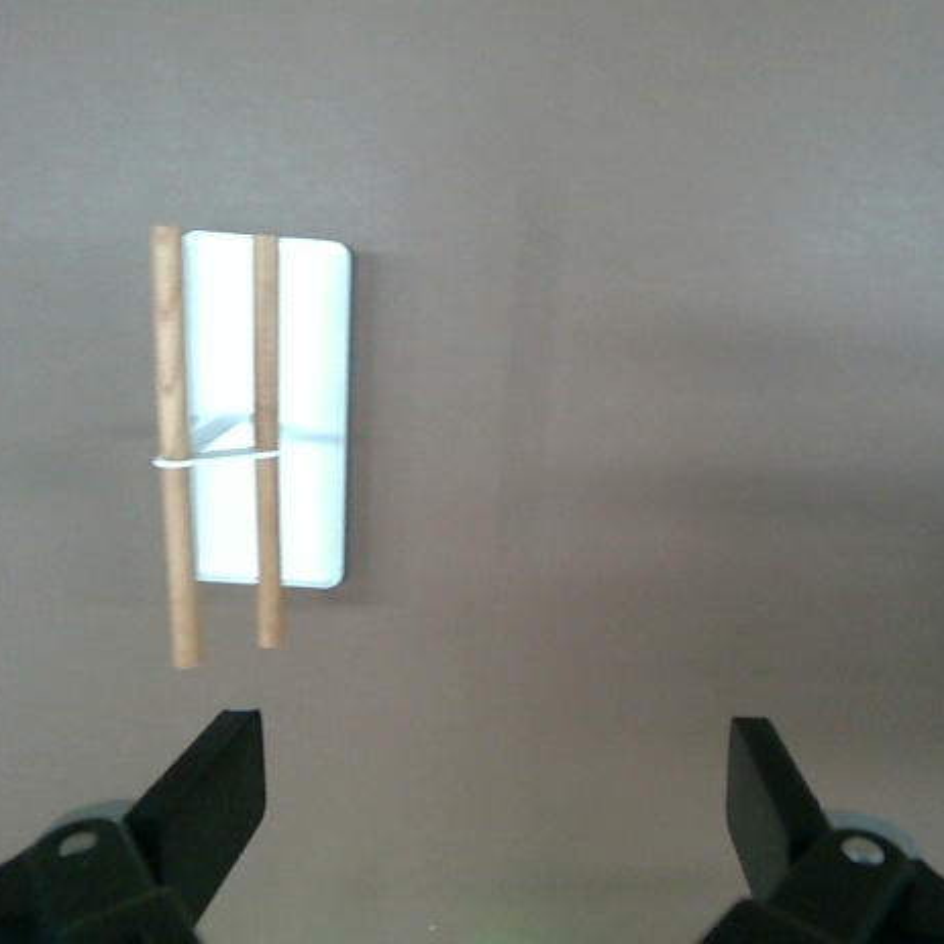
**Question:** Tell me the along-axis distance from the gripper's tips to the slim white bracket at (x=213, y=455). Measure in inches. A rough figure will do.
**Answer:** 10 in

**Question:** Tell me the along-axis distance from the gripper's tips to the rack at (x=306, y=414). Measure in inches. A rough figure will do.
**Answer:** 15 in

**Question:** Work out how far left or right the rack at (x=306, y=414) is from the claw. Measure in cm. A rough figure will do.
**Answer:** 15 cm left

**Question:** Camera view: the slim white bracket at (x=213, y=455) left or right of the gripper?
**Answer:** Left

